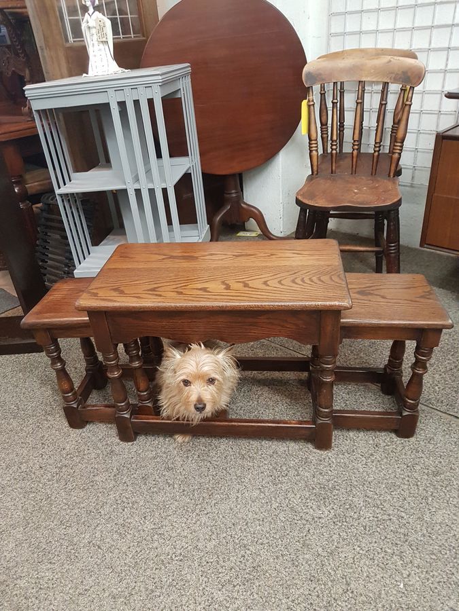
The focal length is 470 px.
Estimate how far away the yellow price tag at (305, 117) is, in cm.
195.2
